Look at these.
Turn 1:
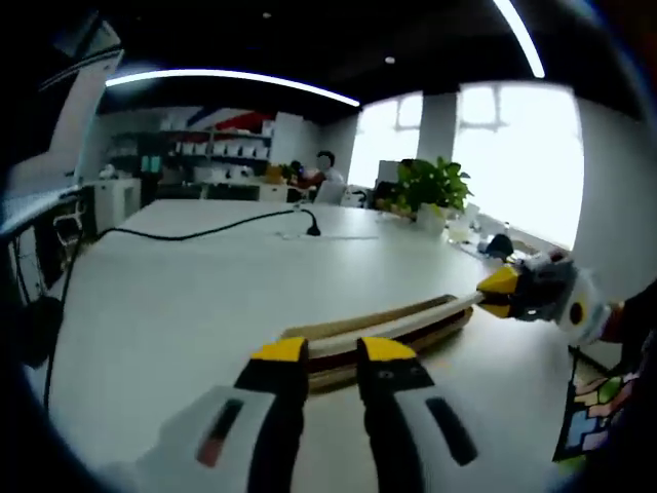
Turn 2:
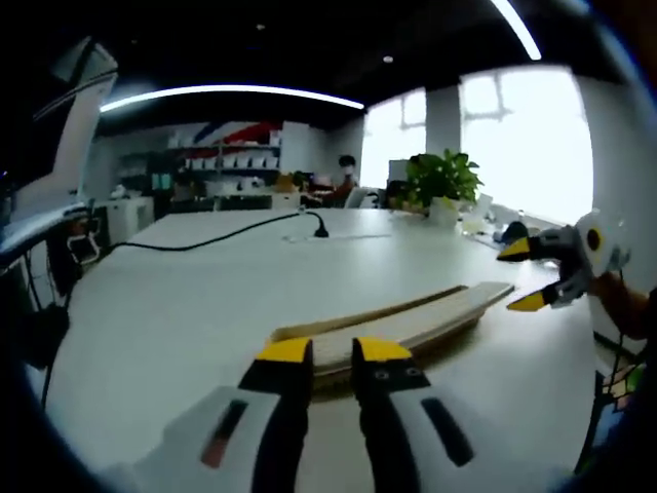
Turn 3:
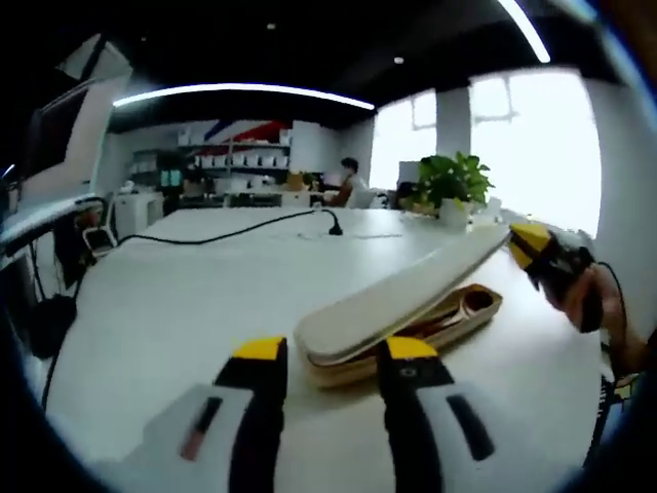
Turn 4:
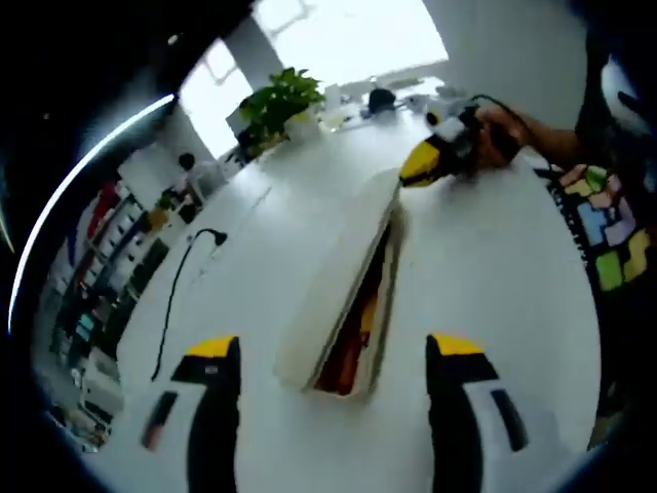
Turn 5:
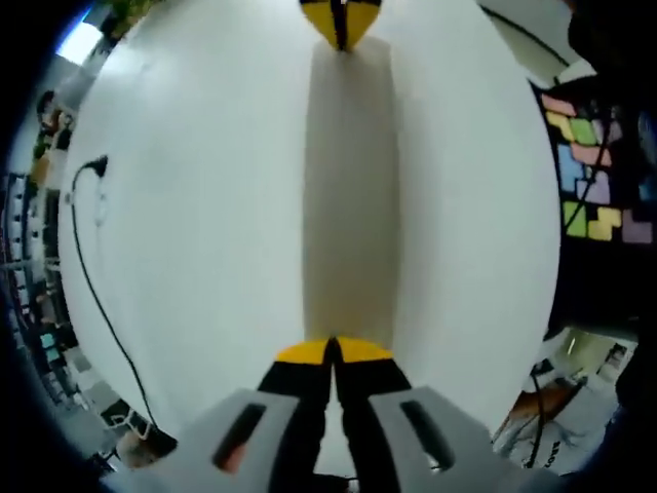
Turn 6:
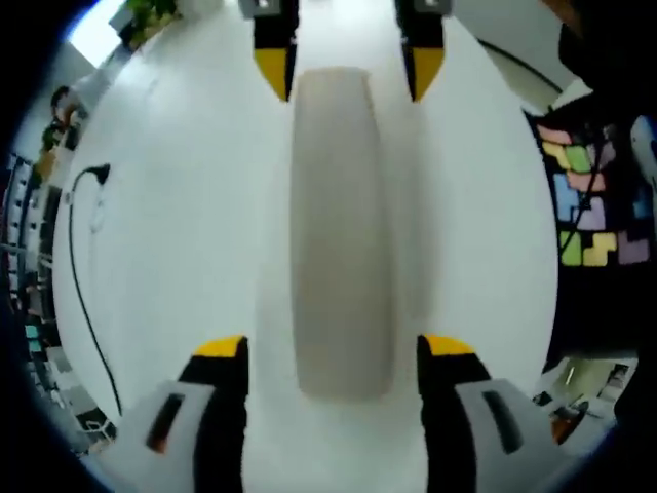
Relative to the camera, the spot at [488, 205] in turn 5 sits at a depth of 13.2 centimeters.
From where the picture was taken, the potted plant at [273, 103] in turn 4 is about 74.9 centimeters away.
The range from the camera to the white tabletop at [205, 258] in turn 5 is 15.4 centimeters.
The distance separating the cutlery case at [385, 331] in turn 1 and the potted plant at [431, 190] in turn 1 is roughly 92.2 centimeters.
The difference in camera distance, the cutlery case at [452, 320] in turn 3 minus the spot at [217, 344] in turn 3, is 3.9 centimeters.
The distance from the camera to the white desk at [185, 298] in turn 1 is 19.3 centimeters.
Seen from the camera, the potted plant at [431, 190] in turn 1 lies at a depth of 90.2 centimeters.
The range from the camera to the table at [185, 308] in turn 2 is 18.5 centimeters.
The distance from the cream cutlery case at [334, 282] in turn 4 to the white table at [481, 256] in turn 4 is 13.3 centimeters.
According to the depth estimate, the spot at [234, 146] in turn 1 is 396.4 centimeters from the camera.
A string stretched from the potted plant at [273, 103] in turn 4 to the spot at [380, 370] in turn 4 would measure 96.9 centimeters.
